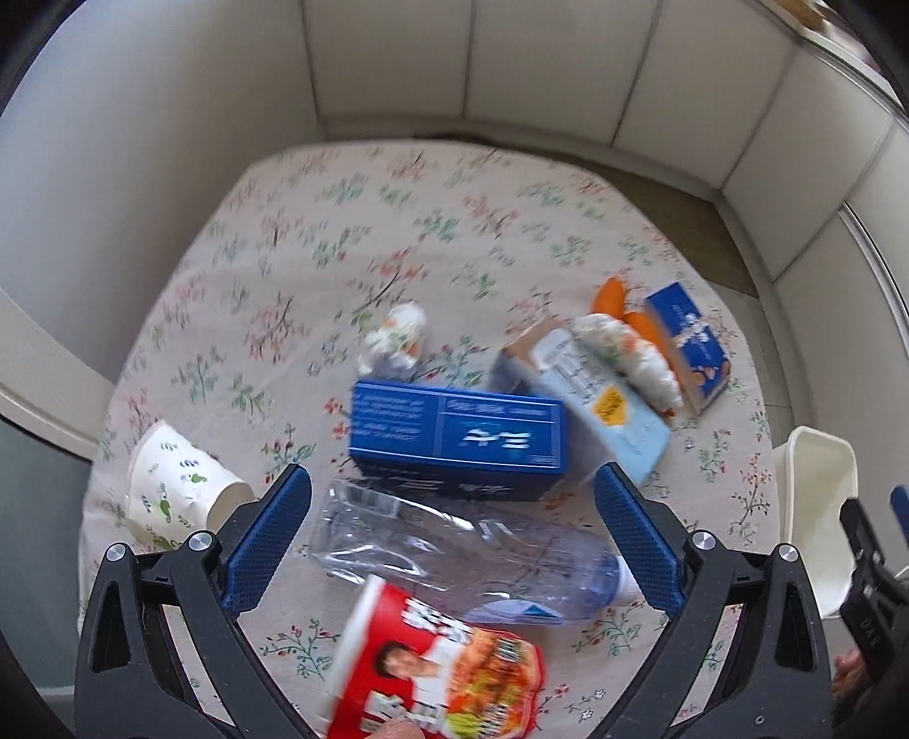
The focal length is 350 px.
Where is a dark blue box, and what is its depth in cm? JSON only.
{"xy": [455, 432], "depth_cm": 16.5}
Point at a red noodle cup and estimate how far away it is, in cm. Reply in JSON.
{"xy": [438, 660], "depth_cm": 10.0}
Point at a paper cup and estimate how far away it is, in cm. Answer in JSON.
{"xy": [176, 484], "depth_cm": 14.4}
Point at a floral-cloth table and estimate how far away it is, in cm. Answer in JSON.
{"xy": [341, 239], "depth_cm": 27.2}
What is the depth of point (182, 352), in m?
0.229
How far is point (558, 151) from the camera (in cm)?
79.5
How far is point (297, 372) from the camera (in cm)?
23.0
